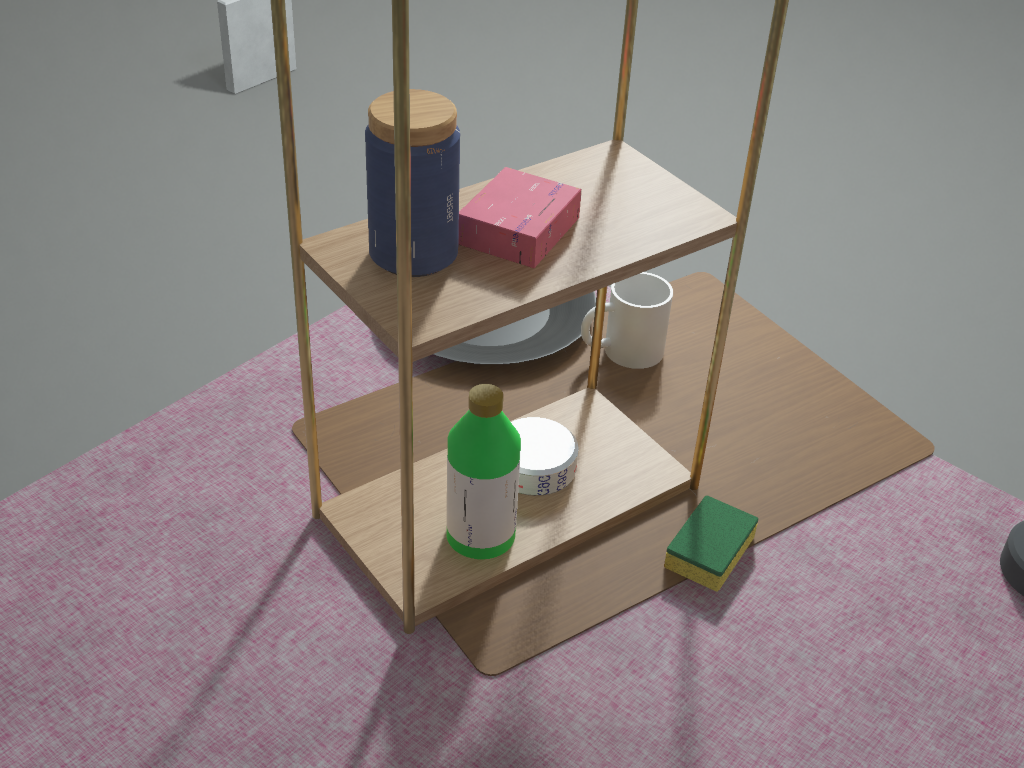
Roughly how much farther back than the box @ (519, 217) is the can @ (545, 456)? Tell me briefly. -> 0.22 meters behind.
how far away is the mug @ (635, 324) from the camera in this shot
Tell me briefly. -> About 1.40 meters from the camera.
So is pixel (410, 539) further from the camera than 2.6 meters, would you say? -> nope
For pixel (706, 215) and pixel (794, 411), whose distance to the camera is larger? Tell me briefly. -> I think pixel (794, 411).
how far the can @ (545, 456) from the mug @ (635, 324)
Tell me briefly. -> 0.23 meters
